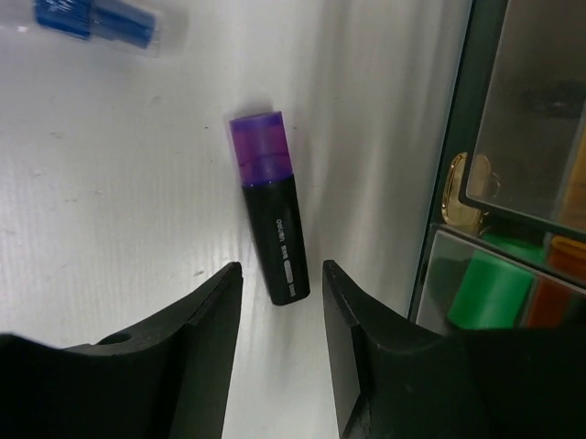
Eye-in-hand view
For this image, determine the depth of the spot at (239, 236).
19.6 centimeters
The spot at (309, 305) further away than the spot at (226, 294)?
yes
Calculate the distance from the spot at (226, 294) to the purple cap seen at (262, 150).
8.3 centimeters
Checking: how far is the purple cap seen at (262, 150) from my camera right now?
17.2 centimeters
If I'm looking through this camera, how far away is the spot at (106, 66)?
15.5 centimeters
The spot at (239, 236) and the spot at (17, 182): distance?
10.3 centimeters
Quick one: depth of the spot at (54, 69)?
14.9 centimeters
From where this photo was taken, how far away is the spot at (17, 182)?
15.6 centimeters
